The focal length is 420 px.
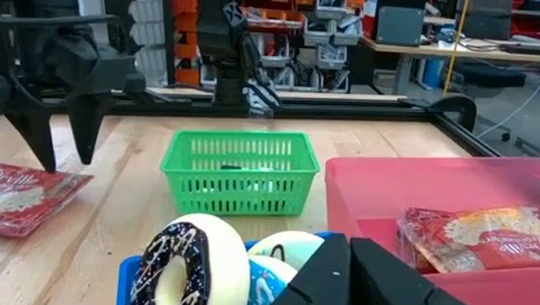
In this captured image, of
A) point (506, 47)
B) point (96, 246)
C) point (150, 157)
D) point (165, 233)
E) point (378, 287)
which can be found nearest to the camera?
point (378, 287)

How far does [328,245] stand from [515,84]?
10.236 ft

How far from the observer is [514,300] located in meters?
0.263

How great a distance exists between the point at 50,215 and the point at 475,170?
17.23 inches

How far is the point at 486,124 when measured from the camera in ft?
10.498

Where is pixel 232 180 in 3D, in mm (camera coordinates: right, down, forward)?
(-36, 28, 414)

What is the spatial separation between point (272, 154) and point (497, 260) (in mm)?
285

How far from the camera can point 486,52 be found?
2286 millimetres

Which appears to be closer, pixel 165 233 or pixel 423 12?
pixel 165 233

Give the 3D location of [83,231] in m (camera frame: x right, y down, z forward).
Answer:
(-0.174, 0.075, 0.406)

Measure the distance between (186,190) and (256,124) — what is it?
1.037 feet

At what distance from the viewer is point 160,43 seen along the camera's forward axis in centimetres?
305.8

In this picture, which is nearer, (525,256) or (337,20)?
(525,256)

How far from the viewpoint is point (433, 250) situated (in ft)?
1.034

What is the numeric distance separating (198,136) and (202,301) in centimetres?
32.5

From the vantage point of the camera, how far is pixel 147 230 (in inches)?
16.16

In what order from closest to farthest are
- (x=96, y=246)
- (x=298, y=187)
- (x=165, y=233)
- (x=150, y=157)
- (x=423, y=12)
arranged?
(x=165, y=233) < (x=96, y=246) < (x=298, y=187) < (x=150, y=157) < (x=423, y=12)

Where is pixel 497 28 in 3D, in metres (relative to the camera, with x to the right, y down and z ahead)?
(1.470, -0.803, 2.636)

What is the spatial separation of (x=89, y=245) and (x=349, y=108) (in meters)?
0.514

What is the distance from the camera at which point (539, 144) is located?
2.937 m

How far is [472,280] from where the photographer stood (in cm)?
25.0

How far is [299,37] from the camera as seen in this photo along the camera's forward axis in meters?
2.727

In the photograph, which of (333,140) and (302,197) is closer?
(302,197)
